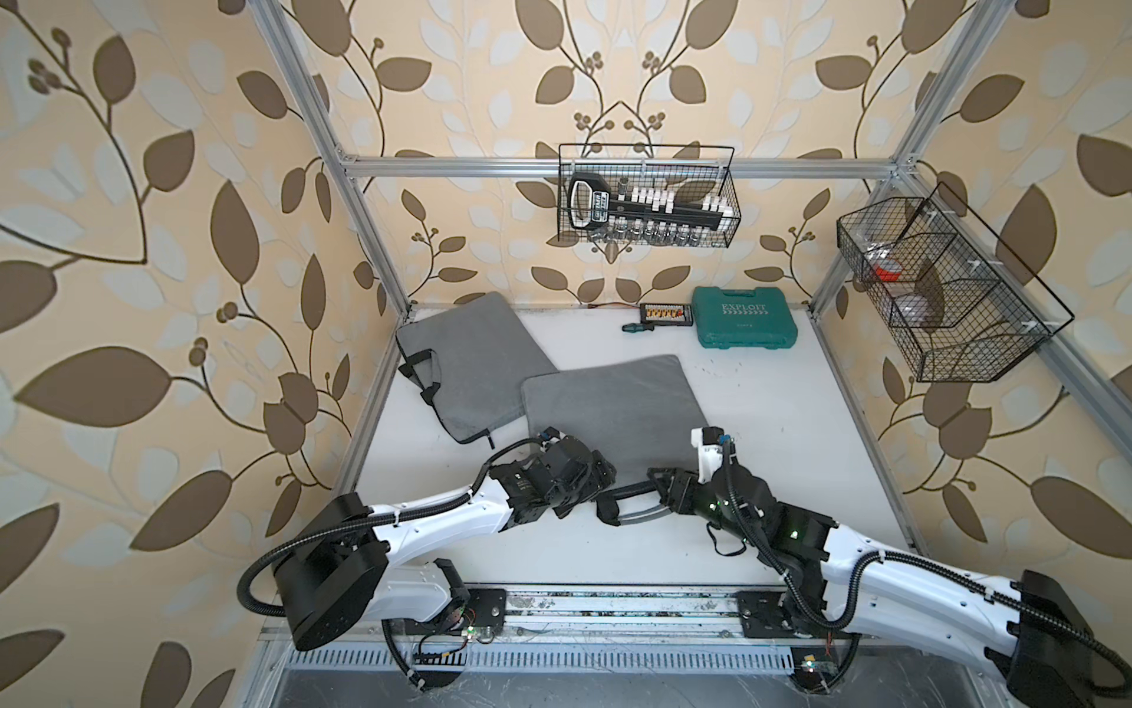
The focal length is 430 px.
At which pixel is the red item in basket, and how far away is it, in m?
(888, 269), 0.825 m
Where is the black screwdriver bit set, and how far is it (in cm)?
(676, 315), 119.0 cm
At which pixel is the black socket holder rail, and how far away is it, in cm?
(592, 202), 85.8 cm
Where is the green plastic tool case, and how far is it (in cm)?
(725, 317), 114.2 cm
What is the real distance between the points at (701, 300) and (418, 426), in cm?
79.9
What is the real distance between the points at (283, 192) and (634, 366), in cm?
80.6
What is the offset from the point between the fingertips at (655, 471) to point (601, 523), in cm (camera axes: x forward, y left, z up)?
6.8, 9.6, -12.1
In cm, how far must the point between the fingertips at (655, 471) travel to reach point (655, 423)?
18.1
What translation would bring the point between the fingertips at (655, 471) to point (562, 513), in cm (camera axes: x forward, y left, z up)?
-2.6, 16.8, -6.6
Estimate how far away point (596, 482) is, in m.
0.741
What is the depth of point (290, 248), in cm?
81.6
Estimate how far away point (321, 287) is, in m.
0.918
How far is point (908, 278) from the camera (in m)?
0.854
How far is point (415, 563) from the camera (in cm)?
49.6
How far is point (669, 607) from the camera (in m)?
0.765
